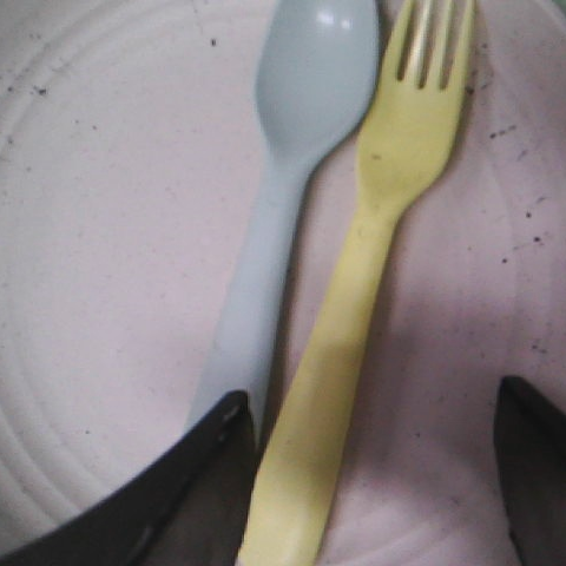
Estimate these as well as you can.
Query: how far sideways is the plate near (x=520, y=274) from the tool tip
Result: 37 mm right
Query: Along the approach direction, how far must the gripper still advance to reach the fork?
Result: Approximately 52 mm
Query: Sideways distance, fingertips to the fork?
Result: 7 mm right
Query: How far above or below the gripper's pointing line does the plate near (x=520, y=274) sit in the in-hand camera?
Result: 16 mm up
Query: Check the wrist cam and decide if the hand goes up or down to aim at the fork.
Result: Up
